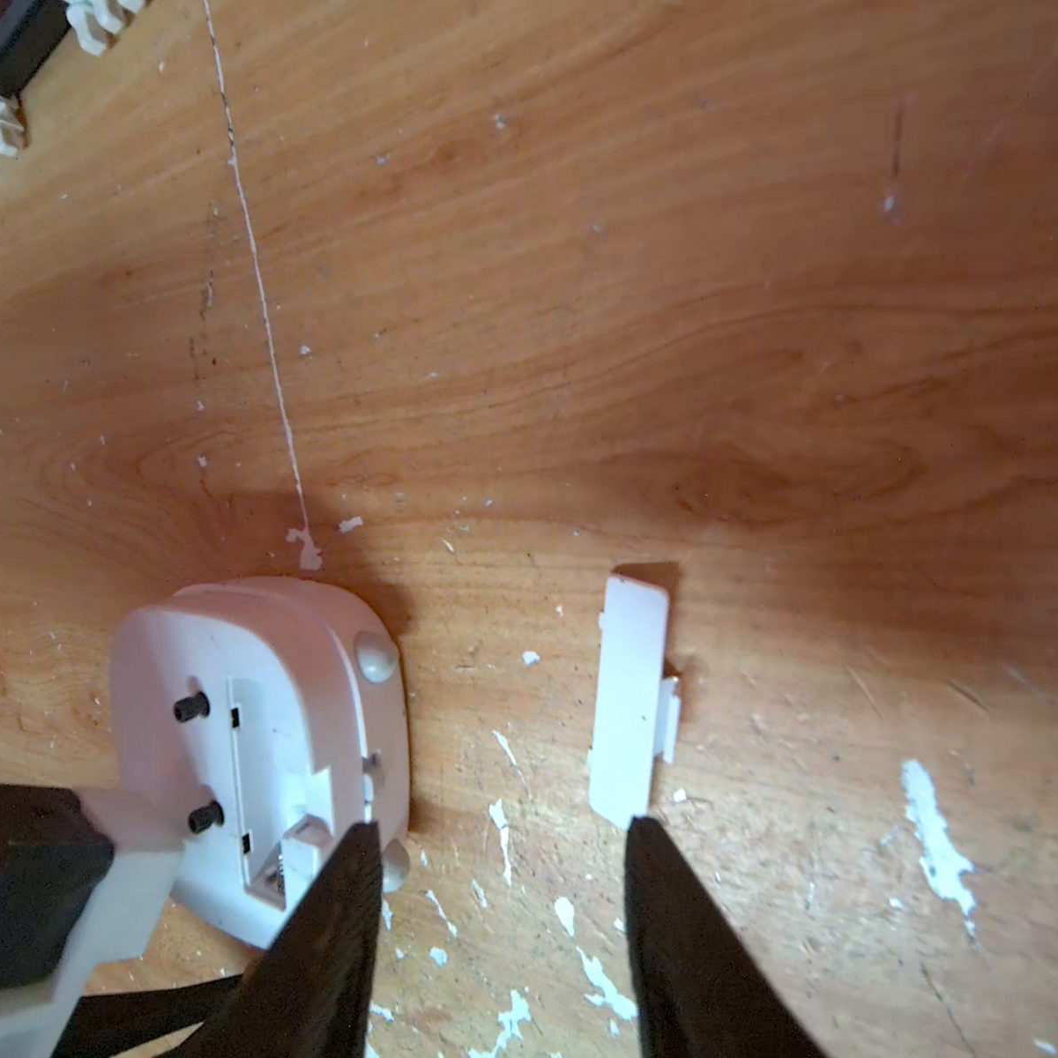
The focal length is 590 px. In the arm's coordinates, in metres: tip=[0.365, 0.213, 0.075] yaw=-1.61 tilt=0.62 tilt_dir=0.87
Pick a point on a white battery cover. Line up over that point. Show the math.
White battery cover: at (635, 696)
Going straight down, the gripper lands at: (625, 721)
Error right in the picture ≈ 0.003 m
Error up in the picture ≈ 0.006 m
Picture right, in the arm's axes = (cos(yaw), sin(yaw)) = (cos(-1.61), sin(-1.61)) = (-0.039, -0.999)
Picture up, in the arm's axes = (-sin(yaw), cos(yaw)) = (0.999, -0.039)
Move = error right × picture right + error up × picture up = 0.003 × (-0.039, -0.999) + 0.006 × (0.999, -0.039) = (0.006, -0.003) m
Target = tip + move = (0.365, 0.213) + (0.006, -0.003) = (0.371, 0.210) m
Length of the move = √(0.006² + (-0.003)²) = 0.007 m
Lined up to begin with (within 0.02 m)? 0.007 < 0.02, so yes
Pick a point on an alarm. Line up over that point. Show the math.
Alarm: at (264, 659)
Going straight down, the gripper lands at: (625, 721)
Error right in the picture ≈ -0.084 m
Error up in the picture ≈ 0.011 m
Picture right, in the arm's axes = (cos(yaw), sin(yaw)) = (cos(-1.61), sin(-1.61)) = (-0.039, -0.999)
Picture up, in the arm's axes = (-sin(yaw), cos(yaw)) = (0.999, -0.039)
Move = error right × picture right + error up × picture up = -0.084 × (-0.039, -0.999) + 0.011 × (0.999, -0.039) = (0.014, 0.083) m
Target = tip + move = (0.365, 0.213) + (0.014, 0.083) = (0.379, 0.296) m
Length of the move = √(0.014² + 0.083²) = 0.084 m
Lined up to begin with (within 0.02 m)? 0.084 ≥ 0.02, so no
